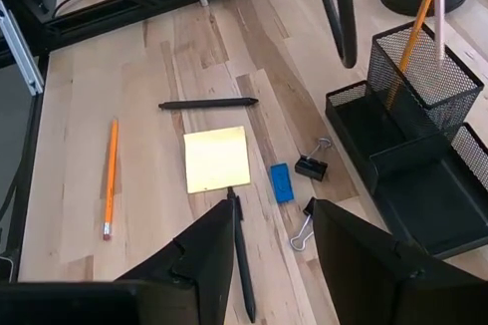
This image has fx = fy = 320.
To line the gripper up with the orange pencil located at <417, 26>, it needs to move fifteen centimetres right.
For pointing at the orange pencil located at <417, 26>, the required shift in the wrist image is up.
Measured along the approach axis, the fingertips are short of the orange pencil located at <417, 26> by twenty-four centimetres.
